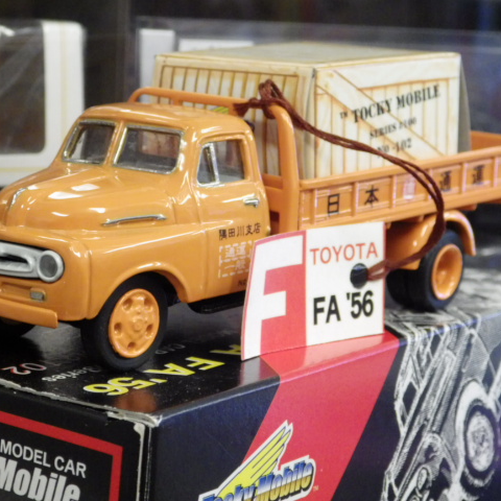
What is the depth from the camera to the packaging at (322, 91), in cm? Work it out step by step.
Opposite edges: (153, 83), (466, 85)
Actual size across the view ~ 7.5 cm
Apparent size = sqrt((466 - 153)**2 + (85 - 83)**2) = 313 px
Focal length ~ 1680 px
Distance = focal length * actual size / apparent size = 1680 * 7.5 / 313 = 40.3 cm
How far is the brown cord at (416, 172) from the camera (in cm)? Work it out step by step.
Opposite edges: (269, 79), (398, 269)
Actual size across the view ~ 5.2 cm
Apparent size = sqrt((398 - 269)**2 + (269 - 79)**2) = 230 px
Distance = focal length * actual size / apparent size = 1680 * 5.2 / 230 = 38.0 cm
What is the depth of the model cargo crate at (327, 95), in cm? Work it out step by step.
Opposite edges: (153, 85), (462, 67)
Actual size across the view ~ 7.4 cm
Apparent size = sqrt((462 - 153)**2 + (85 - 67)**2) = 310 px
Distance = focal length * actual size / apparent size = 1680 * 7.4 / 310 = 40.1 cm
